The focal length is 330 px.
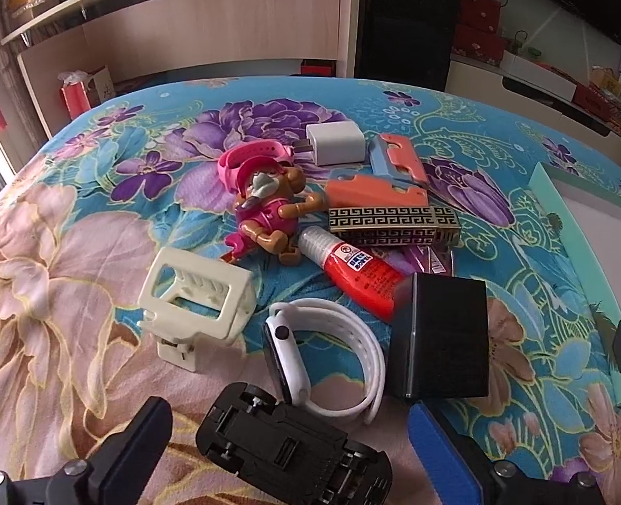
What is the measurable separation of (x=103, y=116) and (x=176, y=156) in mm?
223

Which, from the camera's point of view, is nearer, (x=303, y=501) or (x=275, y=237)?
(x=303, y=501)

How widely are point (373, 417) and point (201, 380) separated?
3.20 inches

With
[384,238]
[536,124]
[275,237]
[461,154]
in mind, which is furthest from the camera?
[536,124]

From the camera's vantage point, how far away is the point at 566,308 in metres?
0.17

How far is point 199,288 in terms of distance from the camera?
6.18 inches

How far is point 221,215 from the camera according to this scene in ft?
0.70

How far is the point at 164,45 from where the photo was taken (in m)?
1.18

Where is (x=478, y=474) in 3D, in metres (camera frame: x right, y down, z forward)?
(0.045, 0.054, 0.060)

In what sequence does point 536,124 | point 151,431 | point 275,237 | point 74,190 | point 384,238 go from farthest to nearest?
point 536,124 > point 74,190 > point 384,238 > point 275,237 > point 151,431

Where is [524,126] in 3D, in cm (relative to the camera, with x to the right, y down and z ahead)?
(31.9, -20.4, 38.4)

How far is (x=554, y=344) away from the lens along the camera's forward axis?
0.15 metres

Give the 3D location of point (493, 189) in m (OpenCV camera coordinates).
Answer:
(0.170, -0.065, 0.264)

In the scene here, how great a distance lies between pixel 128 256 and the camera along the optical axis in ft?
0.61

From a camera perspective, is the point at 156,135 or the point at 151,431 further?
the point at 156,135

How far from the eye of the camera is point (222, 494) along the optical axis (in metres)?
0.10

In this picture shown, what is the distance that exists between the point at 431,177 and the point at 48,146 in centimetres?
46.6

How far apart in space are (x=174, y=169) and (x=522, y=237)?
0.29 meters

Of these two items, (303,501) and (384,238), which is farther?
(384,238)

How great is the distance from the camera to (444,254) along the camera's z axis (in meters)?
0.20

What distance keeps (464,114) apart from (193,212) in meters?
0.36

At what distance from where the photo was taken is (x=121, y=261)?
18.3 centimetres

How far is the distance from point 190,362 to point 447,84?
1.46 meters
